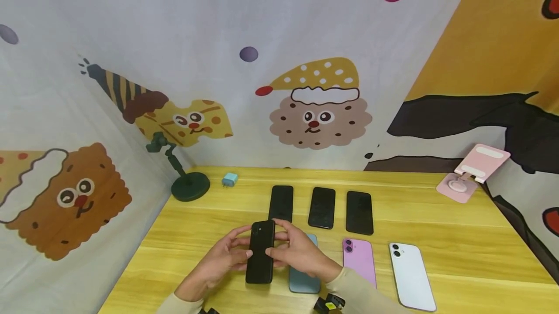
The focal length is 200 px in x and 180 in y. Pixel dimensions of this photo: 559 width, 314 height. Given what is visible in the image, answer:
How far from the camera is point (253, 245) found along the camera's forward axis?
0.489m

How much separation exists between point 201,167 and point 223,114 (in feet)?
1.035

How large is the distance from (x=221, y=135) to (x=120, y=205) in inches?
12.58

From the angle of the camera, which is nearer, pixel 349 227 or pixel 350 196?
pixel 349 227

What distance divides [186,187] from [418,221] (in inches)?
28.38

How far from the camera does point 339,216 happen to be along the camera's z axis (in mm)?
604

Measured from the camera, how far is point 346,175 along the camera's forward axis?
0.714m

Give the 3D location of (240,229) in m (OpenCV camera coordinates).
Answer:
(-0.094, 0.201, 0.513)

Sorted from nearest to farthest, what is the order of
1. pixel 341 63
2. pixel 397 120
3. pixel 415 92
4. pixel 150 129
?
pixel 341 63 → pixel 415 92 → pixel 397 120 → pixel 150 129

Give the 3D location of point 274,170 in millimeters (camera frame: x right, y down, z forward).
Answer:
(-14, 53, 762)

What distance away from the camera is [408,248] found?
52.3 centimetres

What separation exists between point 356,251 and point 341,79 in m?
0.463

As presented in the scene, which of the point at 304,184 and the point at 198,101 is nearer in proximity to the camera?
the point at 198,101

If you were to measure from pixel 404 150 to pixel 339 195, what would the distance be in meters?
0.252

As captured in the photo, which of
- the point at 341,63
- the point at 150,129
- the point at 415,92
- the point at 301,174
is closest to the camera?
the point at 341,63

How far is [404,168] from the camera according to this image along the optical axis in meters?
0.719

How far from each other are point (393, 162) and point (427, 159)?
0.102m

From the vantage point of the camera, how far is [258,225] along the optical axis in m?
0.511

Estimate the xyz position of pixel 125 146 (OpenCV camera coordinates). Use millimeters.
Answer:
(-374, -29, 502)

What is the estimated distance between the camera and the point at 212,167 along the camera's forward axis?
30.67 inches

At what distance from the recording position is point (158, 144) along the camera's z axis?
0.531 metres

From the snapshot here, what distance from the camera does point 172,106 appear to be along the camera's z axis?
0.530 meters

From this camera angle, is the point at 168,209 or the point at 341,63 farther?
the point at 168,209
